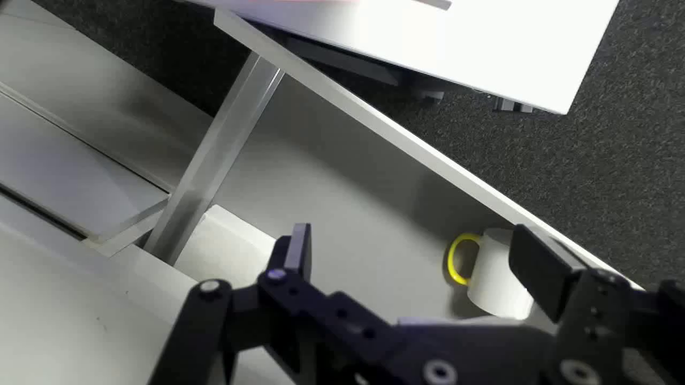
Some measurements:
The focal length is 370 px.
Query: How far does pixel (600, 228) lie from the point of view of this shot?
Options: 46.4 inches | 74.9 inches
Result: 46.4 inches
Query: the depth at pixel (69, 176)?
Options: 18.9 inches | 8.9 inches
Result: 18.9 inches
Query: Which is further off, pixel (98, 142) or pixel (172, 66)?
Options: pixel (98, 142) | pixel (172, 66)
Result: pixel (172, 66)
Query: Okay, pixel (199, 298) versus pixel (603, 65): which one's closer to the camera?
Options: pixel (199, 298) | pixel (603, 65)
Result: pixel (199, 298)
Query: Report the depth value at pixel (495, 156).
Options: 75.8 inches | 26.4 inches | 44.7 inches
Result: 44.7 inches
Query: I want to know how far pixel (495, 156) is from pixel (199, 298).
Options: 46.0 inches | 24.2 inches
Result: 46.0 inches
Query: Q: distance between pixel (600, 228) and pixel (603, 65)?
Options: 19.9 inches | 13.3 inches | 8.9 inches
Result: 19.9 inches
